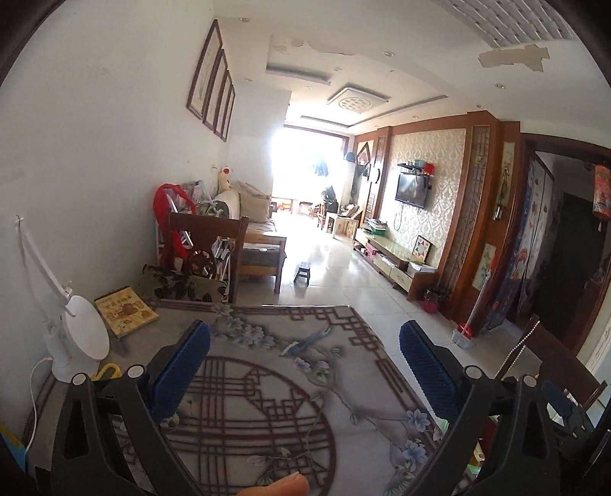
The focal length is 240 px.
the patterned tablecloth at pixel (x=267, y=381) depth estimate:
1.5 ft.
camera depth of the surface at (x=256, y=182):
11.8 ft.
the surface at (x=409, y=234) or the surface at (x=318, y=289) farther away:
The surface at (x=409, y=234).
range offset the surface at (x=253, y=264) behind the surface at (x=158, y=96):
5.1 ft.
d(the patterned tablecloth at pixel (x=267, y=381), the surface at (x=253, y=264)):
6.1 ft.
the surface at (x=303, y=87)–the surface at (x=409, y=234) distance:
8.7 ft.
